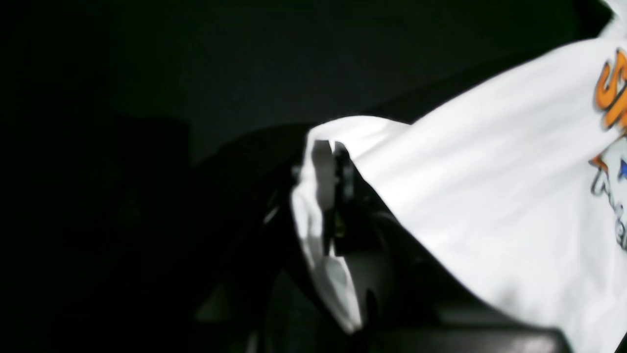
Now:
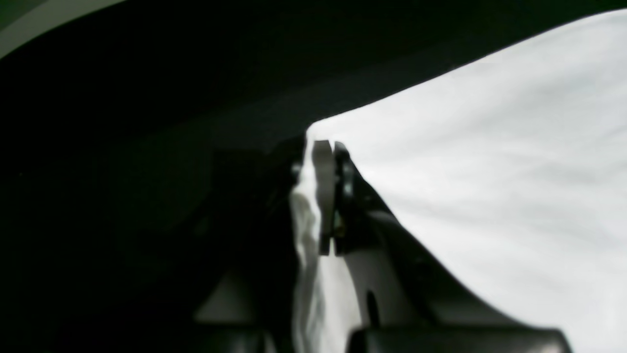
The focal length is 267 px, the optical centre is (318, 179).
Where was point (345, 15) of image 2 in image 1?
out of view
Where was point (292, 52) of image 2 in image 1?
out of view
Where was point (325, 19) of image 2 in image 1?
out of view
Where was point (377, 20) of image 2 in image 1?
out of view
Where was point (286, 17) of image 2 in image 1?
out of view
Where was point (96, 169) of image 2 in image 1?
out of view
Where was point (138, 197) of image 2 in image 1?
out of view
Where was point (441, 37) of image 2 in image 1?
out of view
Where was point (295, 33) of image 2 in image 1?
out of view
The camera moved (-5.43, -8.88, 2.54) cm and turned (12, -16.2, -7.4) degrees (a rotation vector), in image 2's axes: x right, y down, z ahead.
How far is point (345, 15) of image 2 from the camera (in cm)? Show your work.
In image 1: out of view, so can't triangulate
Depth ≈ 25.7 cm
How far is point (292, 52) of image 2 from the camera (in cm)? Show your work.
In image 1: out of view, so can't triangulate
Depth ≈ 24.9 cm
